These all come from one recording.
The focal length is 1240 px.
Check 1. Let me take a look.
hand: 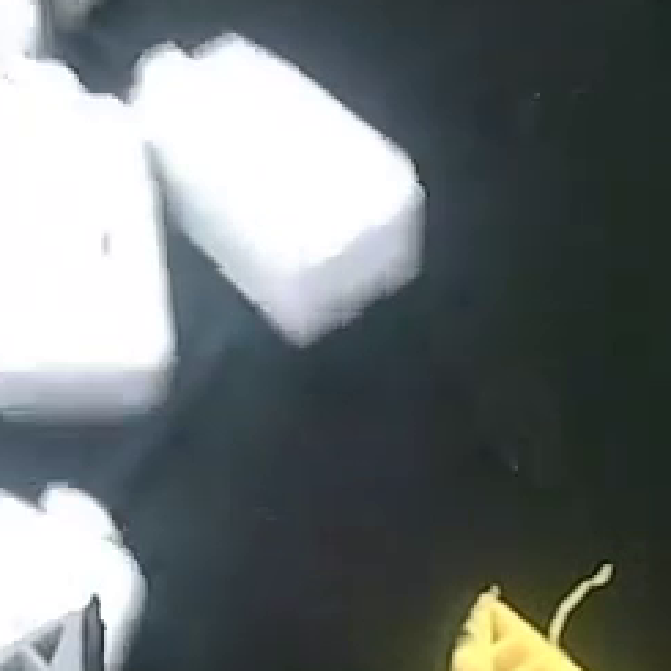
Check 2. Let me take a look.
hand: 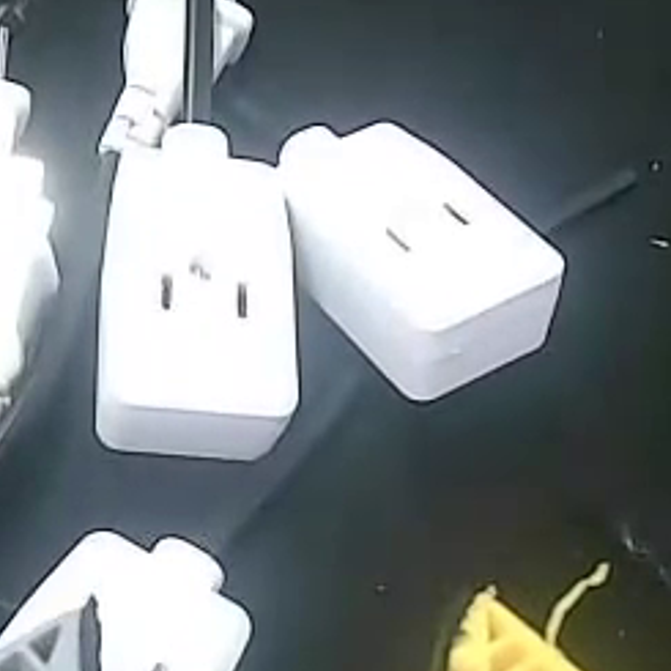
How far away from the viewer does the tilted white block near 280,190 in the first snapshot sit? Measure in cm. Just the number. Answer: 21.3
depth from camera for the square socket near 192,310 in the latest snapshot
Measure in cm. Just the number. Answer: 19.7
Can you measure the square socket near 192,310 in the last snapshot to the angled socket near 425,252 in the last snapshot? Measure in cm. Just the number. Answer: 4.1
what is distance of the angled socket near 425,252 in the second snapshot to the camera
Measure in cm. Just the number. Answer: 20.7
